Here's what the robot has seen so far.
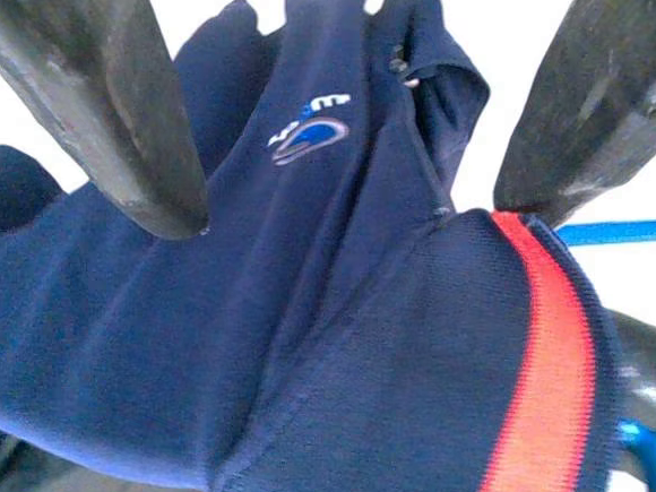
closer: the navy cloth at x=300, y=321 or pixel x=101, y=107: pixel x=101, y=107
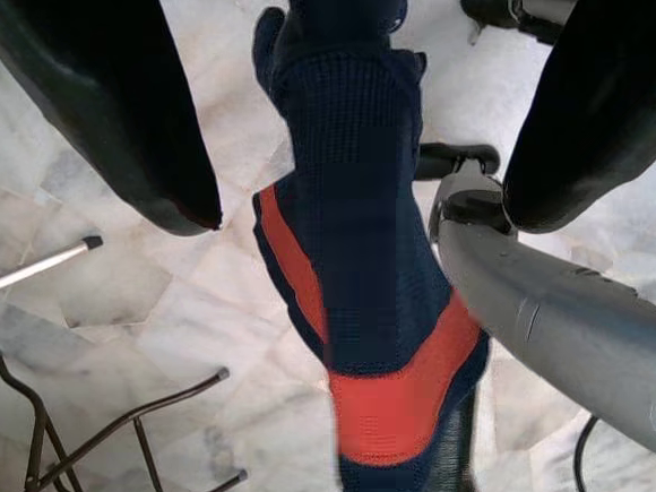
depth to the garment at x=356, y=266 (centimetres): 7.4
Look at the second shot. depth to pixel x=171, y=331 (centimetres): 104.5
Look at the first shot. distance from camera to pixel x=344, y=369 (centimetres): 9.4
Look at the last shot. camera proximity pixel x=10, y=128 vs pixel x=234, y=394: pixel x=10, y=128
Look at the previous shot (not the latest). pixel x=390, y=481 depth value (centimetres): 8.1
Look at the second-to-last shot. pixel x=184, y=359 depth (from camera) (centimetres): 11.6
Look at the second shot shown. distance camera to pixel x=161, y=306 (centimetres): 100.8
